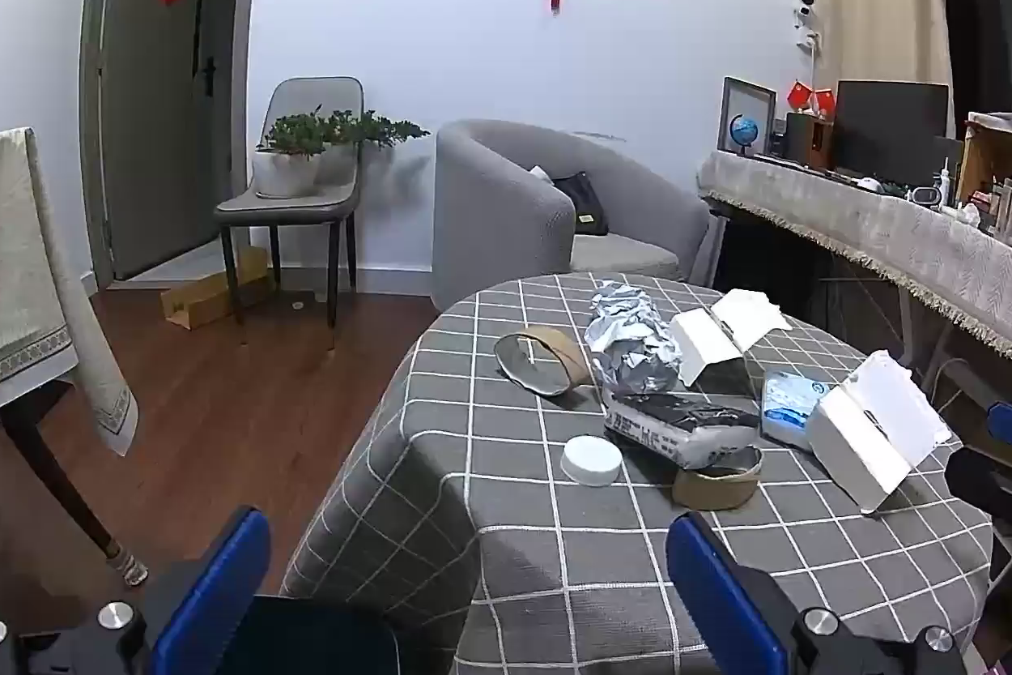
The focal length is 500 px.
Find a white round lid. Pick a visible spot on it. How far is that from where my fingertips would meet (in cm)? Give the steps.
Where the fingertips would meet: pixel (463, 502), depth ≈ 13.1 cm
White round lid: pixel (592, 459), depth ≈ 23.9 cm
Forward = object depth - fingertip depth = 23.9 - 13.1 = 10.8 cm
Right of the fingertips ≈ 6.3 cm
Down from the fingertips ≈ 0.8 cm
Distance = √(forward² + right² + down²) = √(10.8² + 6.3² + 0.8²) = 12.5 cm
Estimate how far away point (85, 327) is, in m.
0.468
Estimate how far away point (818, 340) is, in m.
0.439
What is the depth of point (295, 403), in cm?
119.5
